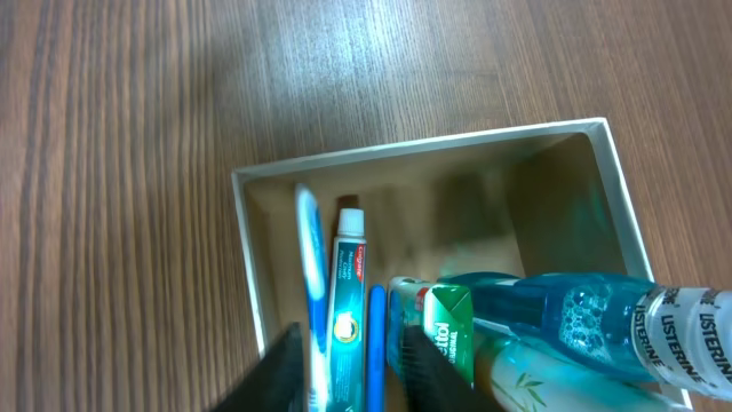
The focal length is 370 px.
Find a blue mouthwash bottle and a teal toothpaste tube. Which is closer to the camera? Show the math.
Blue mouthwash bottle: at (644, 331), depth ≈ 12.2 cm
Teal toothpaste tube: at (349, 245), depth ≈ 24.3 cm
Depths: 12.2 < 24.3
Answer: blue mouthwash bottle
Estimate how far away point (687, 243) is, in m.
0.306
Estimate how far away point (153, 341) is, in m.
0.230
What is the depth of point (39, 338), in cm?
22.1
